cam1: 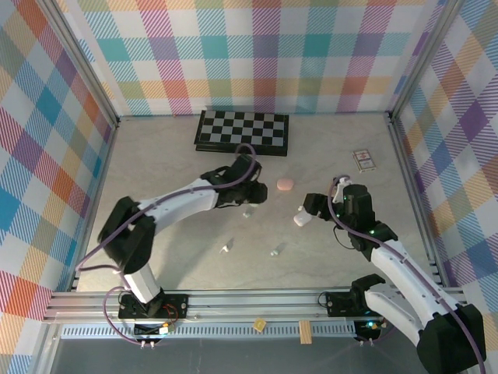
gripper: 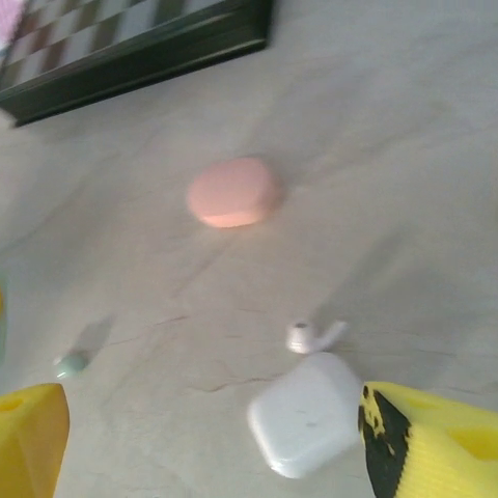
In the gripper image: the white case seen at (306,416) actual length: 0.061 m
